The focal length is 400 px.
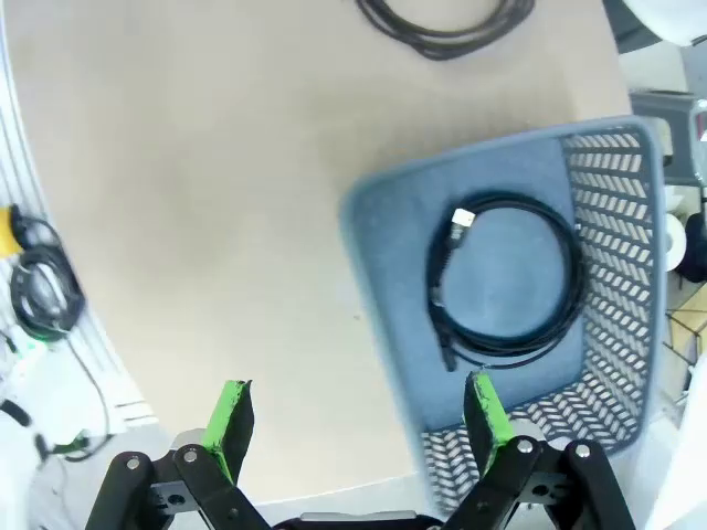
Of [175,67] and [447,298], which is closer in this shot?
[175,67]

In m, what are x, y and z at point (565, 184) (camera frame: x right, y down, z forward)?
(0.198, -0.085, 0.334)

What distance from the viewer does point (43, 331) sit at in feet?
1.588

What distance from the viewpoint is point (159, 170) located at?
1.040 feet

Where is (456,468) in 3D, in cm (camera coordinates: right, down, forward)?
(10.3, 19.3, 35.9)

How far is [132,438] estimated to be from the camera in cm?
58.3

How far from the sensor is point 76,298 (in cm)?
47.5

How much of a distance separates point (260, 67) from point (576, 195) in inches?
11.89

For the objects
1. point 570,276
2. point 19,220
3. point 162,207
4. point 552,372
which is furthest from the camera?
point 19,220

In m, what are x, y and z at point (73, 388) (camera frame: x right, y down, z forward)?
(-0.465, 0.187, 0.531)

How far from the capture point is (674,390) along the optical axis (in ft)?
4.519

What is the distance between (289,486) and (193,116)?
16.70 inches

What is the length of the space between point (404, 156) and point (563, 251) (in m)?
0.182

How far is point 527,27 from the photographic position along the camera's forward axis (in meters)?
0.287

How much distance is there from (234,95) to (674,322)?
170.6 centimetres

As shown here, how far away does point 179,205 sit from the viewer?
1.077 ft

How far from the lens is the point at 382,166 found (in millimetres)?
326

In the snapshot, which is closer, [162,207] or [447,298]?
[162,207]

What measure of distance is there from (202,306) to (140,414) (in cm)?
35.9

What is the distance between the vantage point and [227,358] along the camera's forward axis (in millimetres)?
380

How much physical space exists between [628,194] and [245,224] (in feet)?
1.036

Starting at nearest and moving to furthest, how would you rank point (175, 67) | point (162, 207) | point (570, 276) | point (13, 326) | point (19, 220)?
point (175, 67), point (162, 207), point (570, 276), point (19, 220), point (13, 326)

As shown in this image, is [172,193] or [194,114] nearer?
[194,114]
